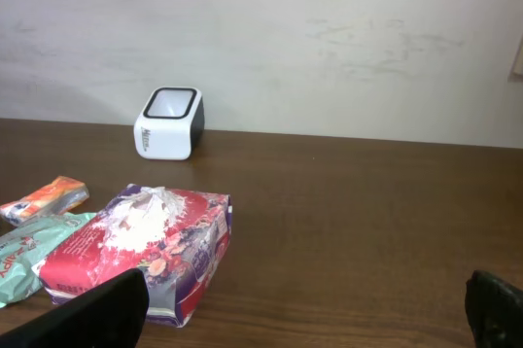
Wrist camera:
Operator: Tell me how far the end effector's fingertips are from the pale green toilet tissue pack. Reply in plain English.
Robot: Distance is 324 mm.
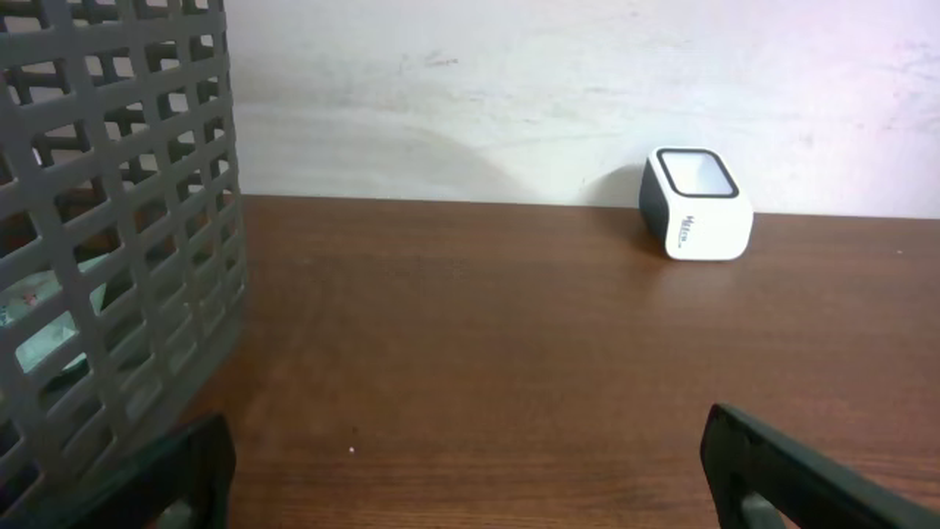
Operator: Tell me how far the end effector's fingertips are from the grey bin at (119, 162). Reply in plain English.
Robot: Distance is 207 mm.
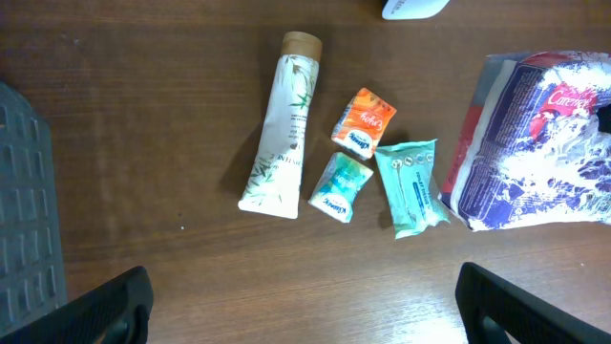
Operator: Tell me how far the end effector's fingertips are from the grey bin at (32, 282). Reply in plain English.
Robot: Distance is 293 mm.
